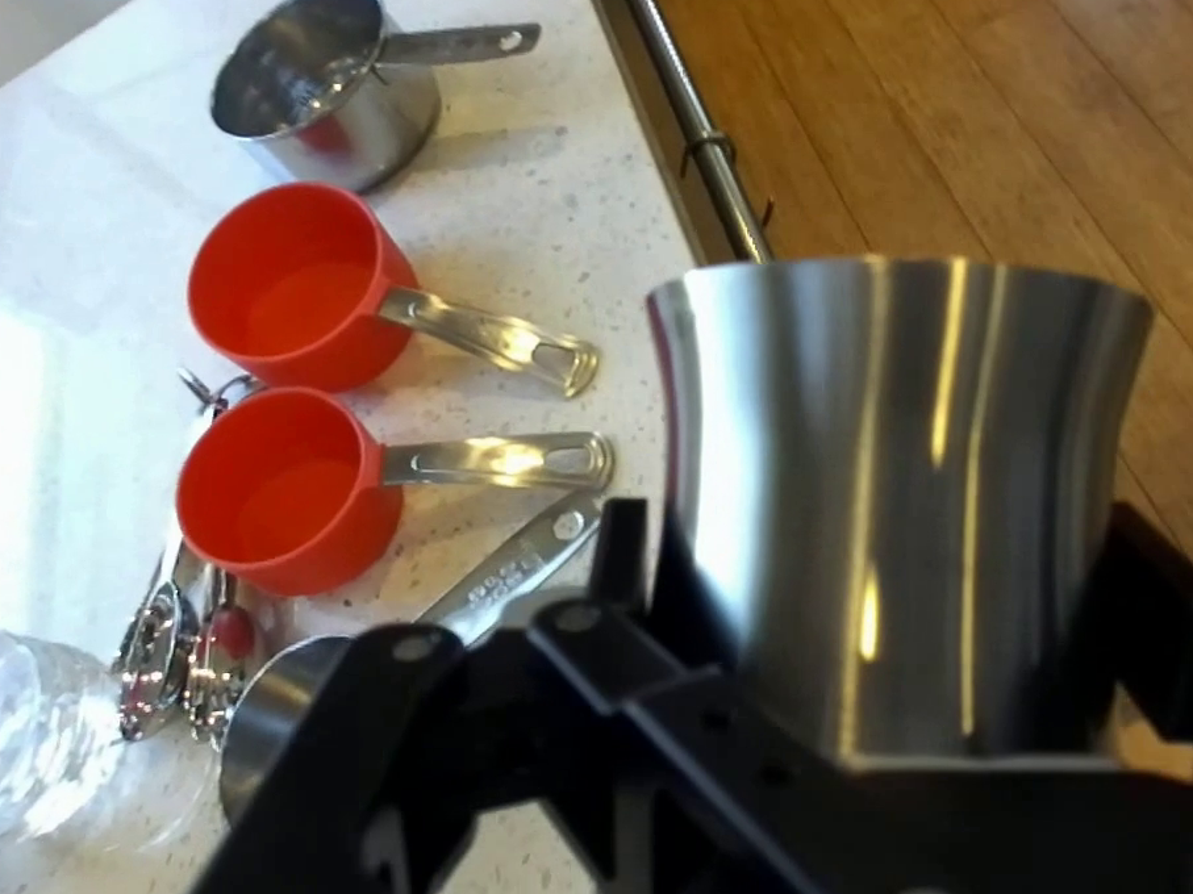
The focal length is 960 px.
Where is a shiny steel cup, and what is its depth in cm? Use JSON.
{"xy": [900, 392], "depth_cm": 11.7}
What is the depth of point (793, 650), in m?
0.12
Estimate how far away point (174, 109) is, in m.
0.49
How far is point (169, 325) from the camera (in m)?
0.42
